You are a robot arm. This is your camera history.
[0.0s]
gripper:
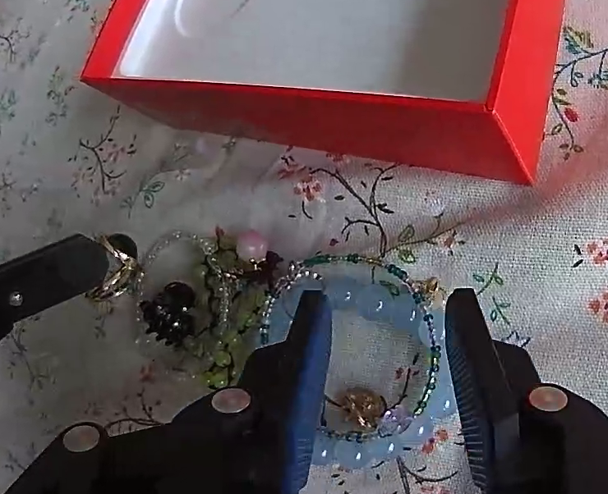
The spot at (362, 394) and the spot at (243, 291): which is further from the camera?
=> The spot at (243, 291).
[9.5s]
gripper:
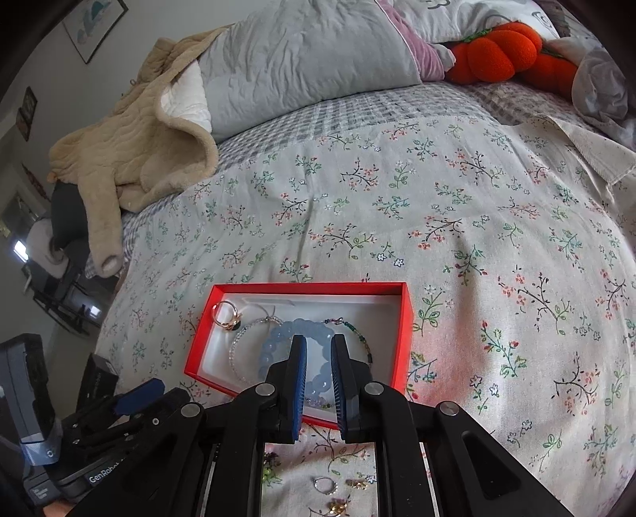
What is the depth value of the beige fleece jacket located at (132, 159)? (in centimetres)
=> 63.8 cm.
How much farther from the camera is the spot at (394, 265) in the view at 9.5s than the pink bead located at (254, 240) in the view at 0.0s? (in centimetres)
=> 3.4 cm.
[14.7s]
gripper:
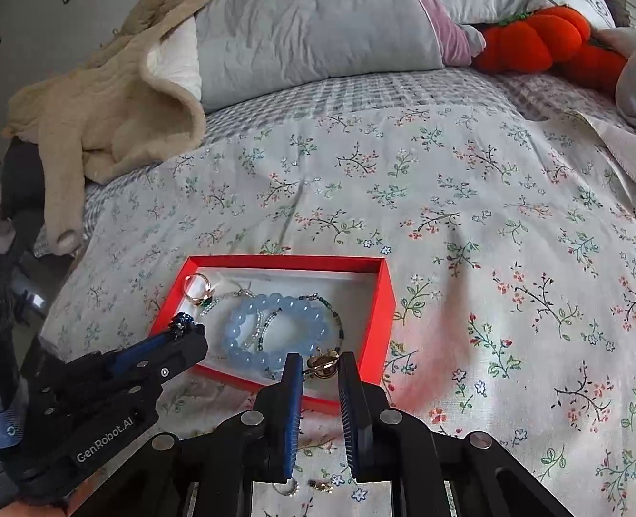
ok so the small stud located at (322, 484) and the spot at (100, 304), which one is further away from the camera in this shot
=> The spot at (100, 304).
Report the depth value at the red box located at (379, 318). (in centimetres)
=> 16.6 cm.
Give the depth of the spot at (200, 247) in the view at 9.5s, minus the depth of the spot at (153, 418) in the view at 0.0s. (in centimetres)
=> 19.7 cm.
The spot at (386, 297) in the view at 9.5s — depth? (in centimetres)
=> 15.8 cm.
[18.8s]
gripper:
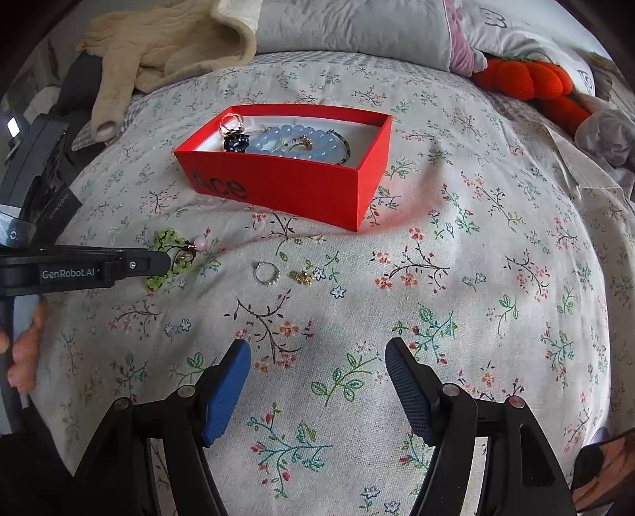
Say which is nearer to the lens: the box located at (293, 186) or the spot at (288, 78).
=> The box located at (293, 186).
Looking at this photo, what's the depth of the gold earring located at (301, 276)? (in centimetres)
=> 16.4 cm.
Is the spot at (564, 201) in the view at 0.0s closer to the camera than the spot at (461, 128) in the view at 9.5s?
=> Yep.
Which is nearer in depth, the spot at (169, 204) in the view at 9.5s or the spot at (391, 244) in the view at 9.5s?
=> The spot at (391, 244) in the view at 9.5s.
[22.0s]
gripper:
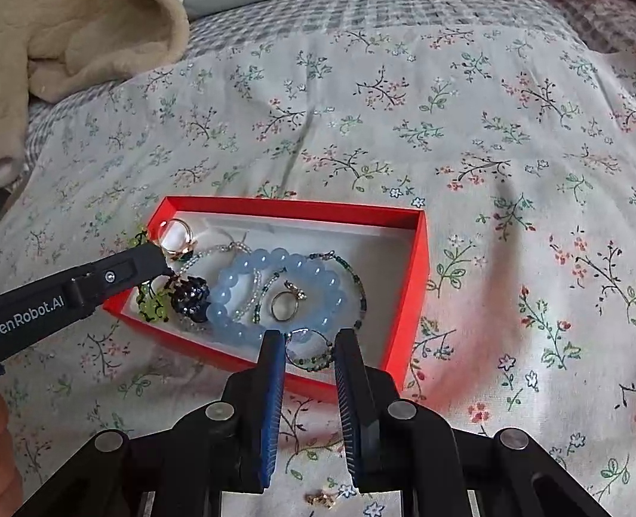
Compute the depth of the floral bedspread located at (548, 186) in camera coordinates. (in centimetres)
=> 22.5 cm.
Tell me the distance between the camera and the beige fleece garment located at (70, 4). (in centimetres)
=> 60.3 cm.
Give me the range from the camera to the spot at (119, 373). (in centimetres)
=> 23.7 cm.
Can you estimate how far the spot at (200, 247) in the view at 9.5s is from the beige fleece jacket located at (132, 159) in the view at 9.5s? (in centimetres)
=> 67.9 cm.
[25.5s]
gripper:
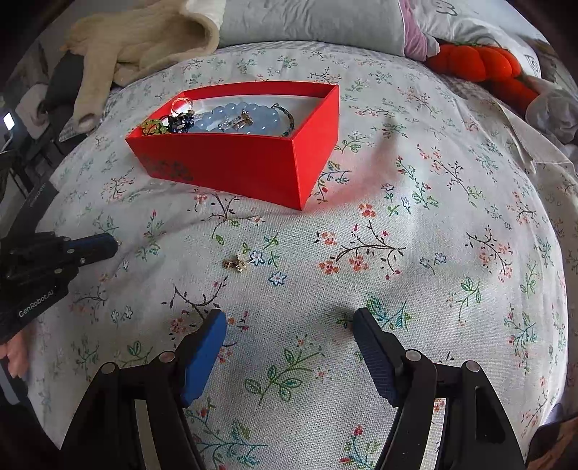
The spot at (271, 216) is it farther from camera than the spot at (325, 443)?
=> Yep.
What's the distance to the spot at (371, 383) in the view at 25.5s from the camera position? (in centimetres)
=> 9.7 cm.
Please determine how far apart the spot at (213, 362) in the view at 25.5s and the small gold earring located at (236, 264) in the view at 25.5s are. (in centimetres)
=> 6.3 cm.
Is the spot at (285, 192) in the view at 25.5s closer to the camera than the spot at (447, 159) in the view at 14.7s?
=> Yep.
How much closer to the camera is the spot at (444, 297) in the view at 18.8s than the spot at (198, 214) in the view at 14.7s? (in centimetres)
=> 28.0 cm.
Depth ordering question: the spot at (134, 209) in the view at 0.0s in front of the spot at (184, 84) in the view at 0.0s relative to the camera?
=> Nope.
